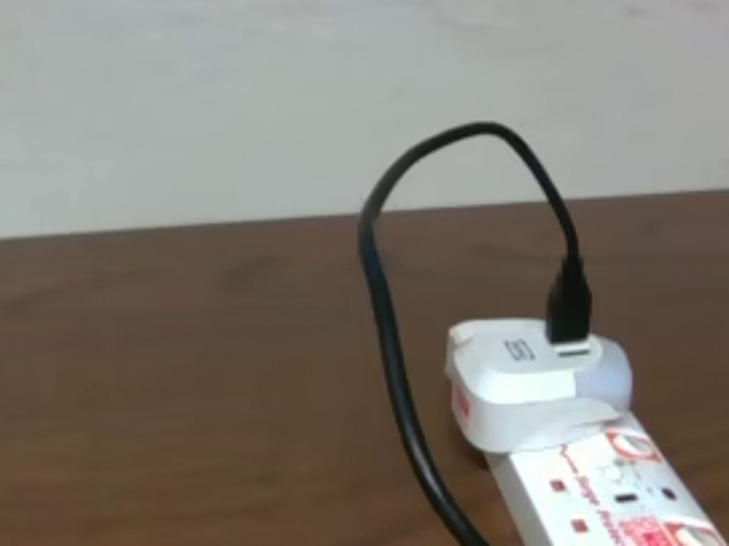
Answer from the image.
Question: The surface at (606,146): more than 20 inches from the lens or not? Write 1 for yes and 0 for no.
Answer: 1

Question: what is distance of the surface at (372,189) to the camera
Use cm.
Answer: The depth is 63.3 centimeters.

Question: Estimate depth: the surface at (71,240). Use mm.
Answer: Looks like 613 millimeters.

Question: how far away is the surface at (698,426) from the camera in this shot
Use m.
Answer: Estimated at 0.413 meters.

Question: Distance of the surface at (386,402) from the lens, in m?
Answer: 0.431 meters, roughly.

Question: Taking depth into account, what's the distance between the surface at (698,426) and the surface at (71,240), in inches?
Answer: It comes to 16.8 inches.

